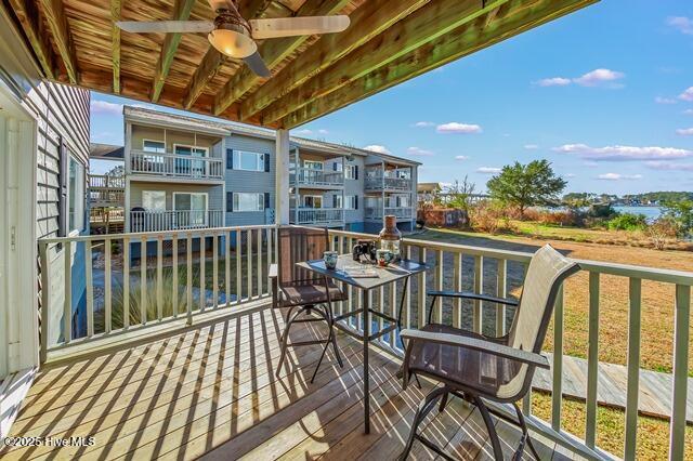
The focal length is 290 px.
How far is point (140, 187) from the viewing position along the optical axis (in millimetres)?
10391

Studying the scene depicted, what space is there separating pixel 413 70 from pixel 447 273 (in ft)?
30.6

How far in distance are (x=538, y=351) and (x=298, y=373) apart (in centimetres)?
176

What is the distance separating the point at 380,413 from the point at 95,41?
3329 millimetres

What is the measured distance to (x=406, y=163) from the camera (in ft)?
60.1

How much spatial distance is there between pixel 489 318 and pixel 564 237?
12310mm

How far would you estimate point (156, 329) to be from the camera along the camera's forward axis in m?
3.01

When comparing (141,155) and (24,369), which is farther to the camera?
(141,155)

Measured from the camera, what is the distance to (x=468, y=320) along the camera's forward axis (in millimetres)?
6504

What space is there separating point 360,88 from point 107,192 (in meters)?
13.5

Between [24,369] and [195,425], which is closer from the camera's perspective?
[195,425]

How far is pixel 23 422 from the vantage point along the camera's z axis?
1762mm

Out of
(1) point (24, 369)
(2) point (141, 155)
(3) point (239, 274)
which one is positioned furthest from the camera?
(2) point (141, 155)

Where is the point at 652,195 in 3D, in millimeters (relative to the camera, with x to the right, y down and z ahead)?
(15854, -1824, 15258)

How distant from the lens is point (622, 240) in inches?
530

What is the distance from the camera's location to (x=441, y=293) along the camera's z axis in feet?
6.12

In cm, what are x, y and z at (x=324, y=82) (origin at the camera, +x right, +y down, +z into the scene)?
(-20, -136, 270)

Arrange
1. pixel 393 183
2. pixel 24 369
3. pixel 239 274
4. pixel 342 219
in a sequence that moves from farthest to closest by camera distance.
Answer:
pixel 393 183
pixel 342 219
pixel 239 274
pixel 24 369

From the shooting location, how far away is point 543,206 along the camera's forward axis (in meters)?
22.2

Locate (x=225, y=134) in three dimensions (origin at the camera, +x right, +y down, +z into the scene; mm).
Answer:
(-4582, -3637, 11172)

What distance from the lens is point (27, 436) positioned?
5.44 ft

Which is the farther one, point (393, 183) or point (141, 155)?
point (393, 183)

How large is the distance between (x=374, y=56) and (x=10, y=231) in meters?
2.90
